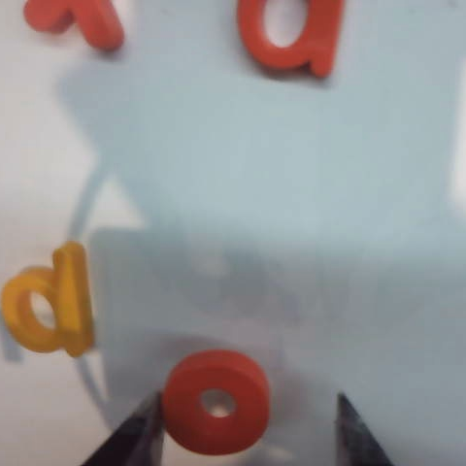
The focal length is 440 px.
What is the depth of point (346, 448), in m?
0.08
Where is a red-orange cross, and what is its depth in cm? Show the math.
Position in the image: (76, 16)
Edge pixels: (29, 25), (121, 25)
Span in the image = 121 - 29 = 92 px
Real span ~ 2.0 cm
Depth = focal length * real span / span in the image = 440 * 2.0 / 92 = 9.6 cm
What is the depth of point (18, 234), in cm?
11.7
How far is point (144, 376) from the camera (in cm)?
12.7
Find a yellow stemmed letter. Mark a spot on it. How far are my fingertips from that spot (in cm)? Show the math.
Where the fingertips would meet: pixel (248, 403), depth ~ 9.6 cm
Yellow stemmed letter: pixel (49, 300), depth ~ 11.7 cm
Forward = object depth - fingertip depth = 11.7 - 9.6 = 2.1 cm
Right of the fingertips ~ -5.5 cm
Down from the fingertips ~ -1.9 cm
Total distance = sqrt(forward**2 + right**2 + down**2) = sqrt(2.1**2 + (-5.5)**2 + (-1.9)**2) = 6.2 cm
